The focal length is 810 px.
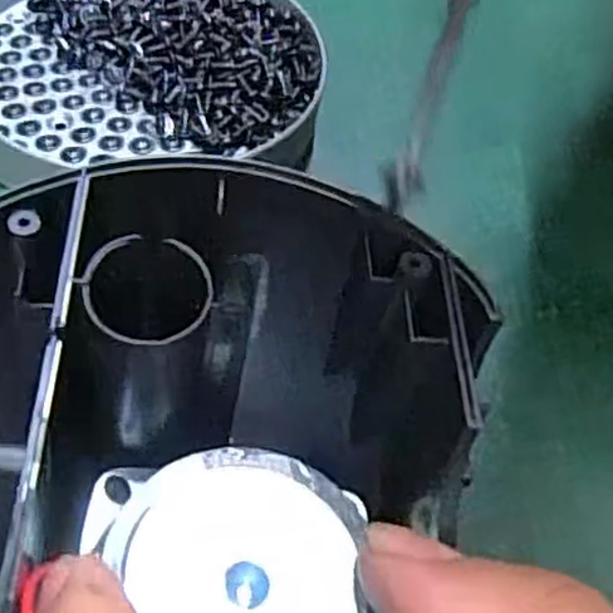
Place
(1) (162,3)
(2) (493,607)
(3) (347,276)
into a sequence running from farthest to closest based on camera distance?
1. (1) (162,3)
2. (3) (347,276)
3. (2) (493,607)

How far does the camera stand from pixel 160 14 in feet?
0.805

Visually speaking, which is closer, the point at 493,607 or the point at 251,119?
the point at 493,607

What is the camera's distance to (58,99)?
23.2 cm

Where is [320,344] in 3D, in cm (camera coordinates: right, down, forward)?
(0.2, 0.7, 16.6)

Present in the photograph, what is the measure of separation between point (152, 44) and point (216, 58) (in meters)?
0.021

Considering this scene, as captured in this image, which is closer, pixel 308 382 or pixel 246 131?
pixel 308 382

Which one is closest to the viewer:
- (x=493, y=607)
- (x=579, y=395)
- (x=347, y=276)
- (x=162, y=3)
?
(x=493, y=607)

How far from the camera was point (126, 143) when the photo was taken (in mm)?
226

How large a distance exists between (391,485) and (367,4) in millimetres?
216

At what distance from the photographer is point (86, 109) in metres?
0.230

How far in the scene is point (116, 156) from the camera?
0.733ft

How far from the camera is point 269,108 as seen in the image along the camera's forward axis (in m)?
0.236

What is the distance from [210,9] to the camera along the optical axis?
25.2cm

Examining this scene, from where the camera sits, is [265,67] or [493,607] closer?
[493,607]

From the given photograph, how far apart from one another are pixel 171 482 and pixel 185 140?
0.127 meters

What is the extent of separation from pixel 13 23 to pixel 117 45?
42mm

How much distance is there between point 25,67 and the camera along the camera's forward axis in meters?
0.238

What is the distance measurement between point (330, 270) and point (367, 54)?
0.166 metres

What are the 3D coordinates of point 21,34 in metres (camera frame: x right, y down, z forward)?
(-0.093, -0.089, 0.248)

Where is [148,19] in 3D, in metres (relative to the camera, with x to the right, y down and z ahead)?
(-0.050, -0.092, 0.245)

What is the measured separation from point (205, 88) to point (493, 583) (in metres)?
0.168

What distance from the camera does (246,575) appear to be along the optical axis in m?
0.122
